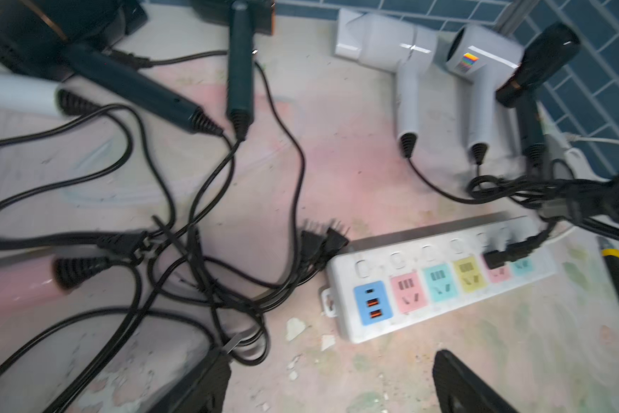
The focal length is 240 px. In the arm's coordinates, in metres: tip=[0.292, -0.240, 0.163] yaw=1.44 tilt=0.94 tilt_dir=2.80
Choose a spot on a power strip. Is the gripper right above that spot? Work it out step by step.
Power strip: at (401, 282)
Where the gripper would land: (288, 342)
Gap right in the image ≈ 0.108 m
Gap up in the image ≈ 0.052 m
Image right, in the arm's axes = (cos(yaw), sin(yaw)) = (cos(1.44), sin(1.44)) = (0.130, 0.991)
Image up, in the arm's axes = (-sin(yaw), cos(yaw)) = (-0.991, 0.130)
Move = gap right · image right + gap up · image up = 0.108 · (0.130, 0.991) + 0.052 · (-0.991, 0.130) = (-0.037, 0.114) m
New position = tip + move = (0.292, -0.240) + (-0.037, 0.114) = (0.255, -0.126) m
Length of the move = √((-0.037)² + 0.114²) = 0.120 m
Lined up (within 0.02 m)? 0.120 ≥ 0.02, so no
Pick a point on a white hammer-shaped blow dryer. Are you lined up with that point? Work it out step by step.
White hammer-shaped blow dryer: at (390, 44)
Where the gripper would land: (288, 342)
Gap right in the image ≈ 0.120 m
Gap up in the image ≈ 0.383 m
Image right, in the arm's axes = (cos(yaw), sin(yaw)) = (cos(1.44), sin(1.44)) = (0.130, 0.991)
Image up, in the arm's axes = (-sin(yaw), cos(yaw)) = (-0.991, 0.130)
Move = gap right · image right + gap up · image up = 0.120 · (0.130, 0.991) + 0.383 · (-0.991, 0.130) = (-0.364, 0.169) m
New position = tip + move = (0.292, -0.240) + (-0.364, 0.169) = (-0.072, -0.071) m
Length of the move = √((-0.364)² + 0.169²) = 0.401 m
Lined up (within 0.02 m)? 0.401 ≥ 0.02, so no
